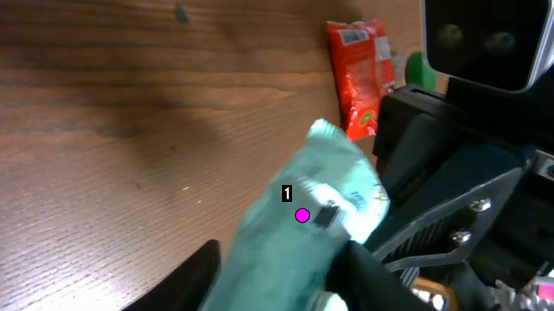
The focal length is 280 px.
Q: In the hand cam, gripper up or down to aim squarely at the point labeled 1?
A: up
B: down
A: A
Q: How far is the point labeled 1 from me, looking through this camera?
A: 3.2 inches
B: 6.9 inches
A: A
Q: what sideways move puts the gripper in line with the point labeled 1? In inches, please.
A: Right by 0.3 inches.
